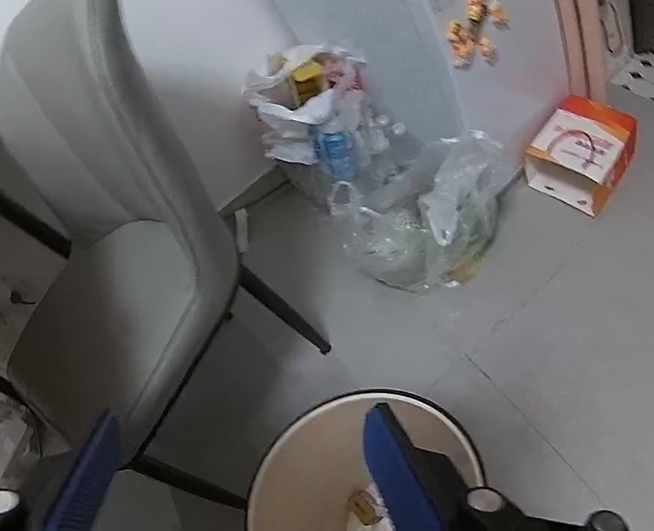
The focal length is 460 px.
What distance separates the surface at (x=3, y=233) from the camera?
about 1018 mm
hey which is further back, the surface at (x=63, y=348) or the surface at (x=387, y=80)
the surface at (x=387, y=80)
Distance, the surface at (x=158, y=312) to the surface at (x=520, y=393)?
about 653 mm
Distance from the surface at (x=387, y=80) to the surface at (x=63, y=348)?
about 864 mm
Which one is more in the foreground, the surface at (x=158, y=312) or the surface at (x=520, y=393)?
the surface at (x=158, y=312)
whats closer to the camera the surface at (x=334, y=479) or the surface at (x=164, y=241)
the surface at (x=334, y=479)
